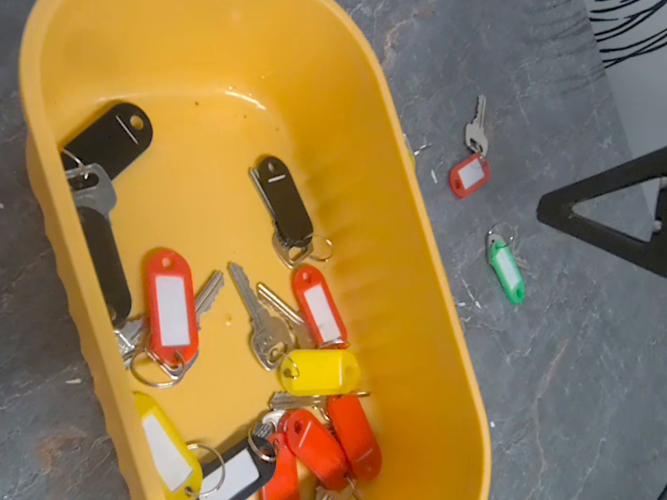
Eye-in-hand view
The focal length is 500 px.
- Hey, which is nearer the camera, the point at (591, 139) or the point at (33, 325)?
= point at (33, 325)
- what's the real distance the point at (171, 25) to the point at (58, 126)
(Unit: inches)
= 2.4
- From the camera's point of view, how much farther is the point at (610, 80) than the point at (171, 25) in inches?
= 18.1
